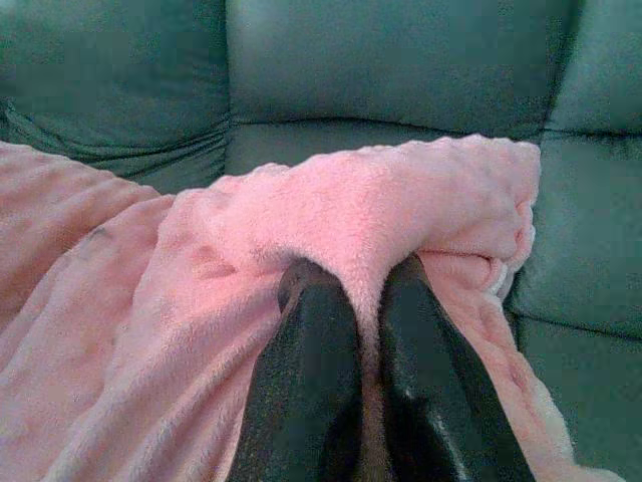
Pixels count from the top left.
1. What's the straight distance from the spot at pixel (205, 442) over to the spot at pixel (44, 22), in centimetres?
85.5 cm
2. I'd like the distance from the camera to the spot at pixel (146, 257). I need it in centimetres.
15.1 cm
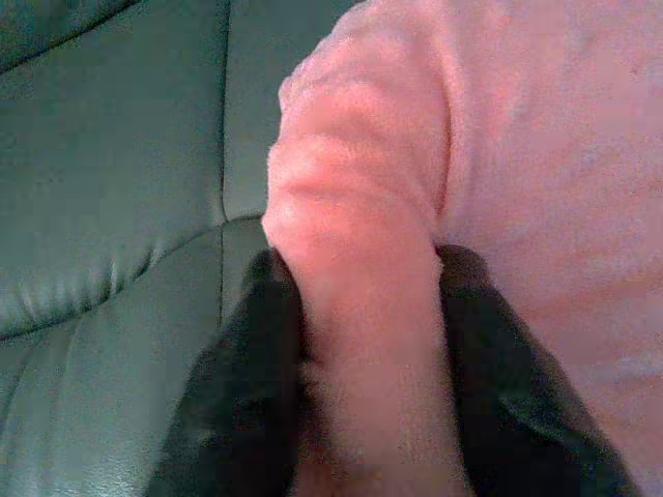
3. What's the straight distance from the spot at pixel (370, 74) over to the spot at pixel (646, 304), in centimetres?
7.8 cm
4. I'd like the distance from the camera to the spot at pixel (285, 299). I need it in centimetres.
7.2 cm
